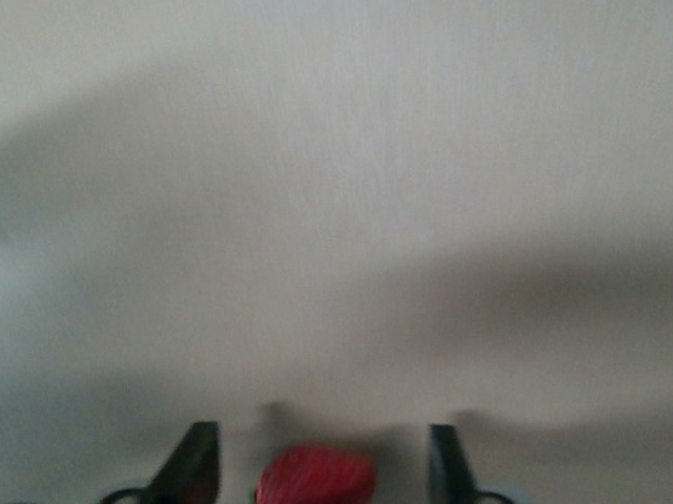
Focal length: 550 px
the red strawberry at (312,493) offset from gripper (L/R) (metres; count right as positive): -0.004
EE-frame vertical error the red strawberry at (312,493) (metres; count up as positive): -0.014
